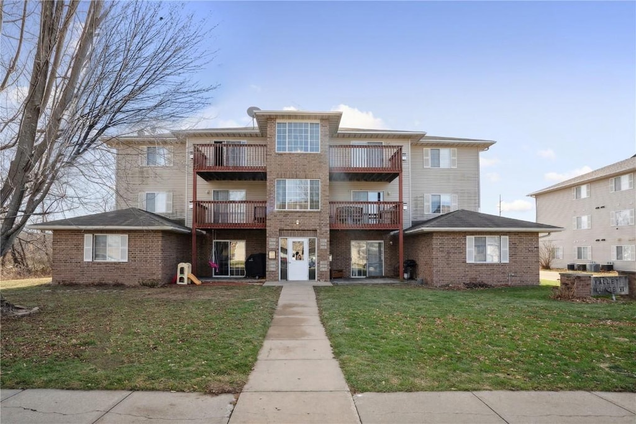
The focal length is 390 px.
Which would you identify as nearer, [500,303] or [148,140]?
[148,140]

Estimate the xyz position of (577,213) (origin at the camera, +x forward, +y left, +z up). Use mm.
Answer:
(31016, -20875, -150)

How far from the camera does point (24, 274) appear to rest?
2261cm

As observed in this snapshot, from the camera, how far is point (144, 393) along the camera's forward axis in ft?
15.0

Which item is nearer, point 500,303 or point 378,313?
point 378,313

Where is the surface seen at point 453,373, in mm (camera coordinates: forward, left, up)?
(5273, -1858, -2210)

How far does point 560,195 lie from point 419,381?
3458 centimetres

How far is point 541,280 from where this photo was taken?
20625 mm

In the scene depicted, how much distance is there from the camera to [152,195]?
20734 mm

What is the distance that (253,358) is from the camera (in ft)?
19.6

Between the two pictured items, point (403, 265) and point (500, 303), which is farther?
point (403, 265)

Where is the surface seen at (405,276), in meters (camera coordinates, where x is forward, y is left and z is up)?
(19.30, -4.37, -3.24)

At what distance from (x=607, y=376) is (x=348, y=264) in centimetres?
1514

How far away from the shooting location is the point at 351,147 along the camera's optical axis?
60.0 ft

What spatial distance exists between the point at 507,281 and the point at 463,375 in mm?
13232

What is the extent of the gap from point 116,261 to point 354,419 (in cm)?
1567

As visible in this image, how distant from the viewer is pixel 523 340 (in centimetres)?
702

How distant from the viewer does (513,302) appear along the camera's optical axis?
1186cm

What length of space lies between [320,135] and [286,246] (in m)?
5.33

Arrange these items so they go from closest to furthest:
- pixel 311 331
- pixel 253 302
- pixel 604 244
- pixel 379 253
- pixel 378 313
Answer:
pixel 311 331 → pixel 378 313 → pixel 253 302 → pixel 379 253 → pixel 604 244

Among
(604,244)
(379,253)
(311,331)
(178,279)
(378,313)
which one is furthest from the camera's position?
(604,244)

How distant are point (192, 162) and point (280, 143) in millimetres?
4479

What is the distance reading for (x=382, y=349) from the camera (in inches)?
249
